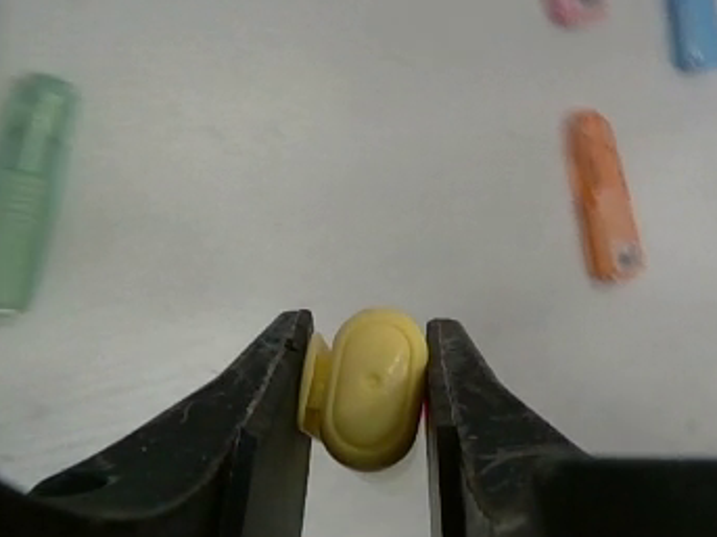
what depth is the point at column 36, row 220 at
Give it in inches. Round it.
11 in
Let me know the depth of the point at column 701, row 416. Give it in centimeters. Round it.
45 cm
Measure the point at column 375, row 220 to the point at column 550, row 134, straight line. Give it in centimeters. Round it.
10 cm
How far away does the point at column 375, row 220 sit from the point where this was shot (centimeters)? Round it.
36 cm
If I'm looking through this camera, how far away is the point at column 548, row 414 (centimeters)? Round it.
40 cm
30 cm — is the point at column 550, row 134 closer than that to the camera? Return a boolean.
False
